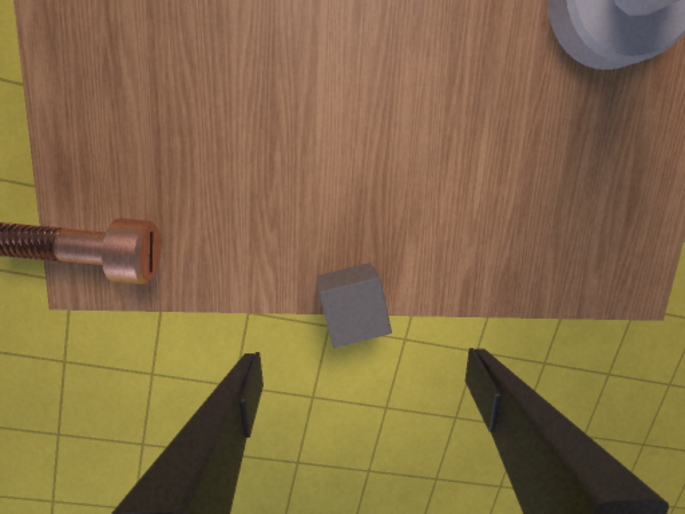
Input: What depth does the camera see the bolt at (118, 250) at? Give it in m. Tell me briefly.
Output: It's roughly 0.210 metres from the lens.
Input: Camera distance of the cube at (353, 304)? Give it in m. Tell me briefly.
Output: About 0.230 metres from the camera.
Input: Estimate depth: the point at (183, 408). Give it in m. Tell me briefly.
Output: It's about 0.276 metres away.
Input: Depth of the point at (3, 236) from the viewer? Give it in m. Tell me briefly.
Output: It's 0.213 metres away.
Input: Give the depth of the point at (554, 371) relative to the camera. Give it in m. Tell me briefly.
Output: Looks like 0.299 metres.
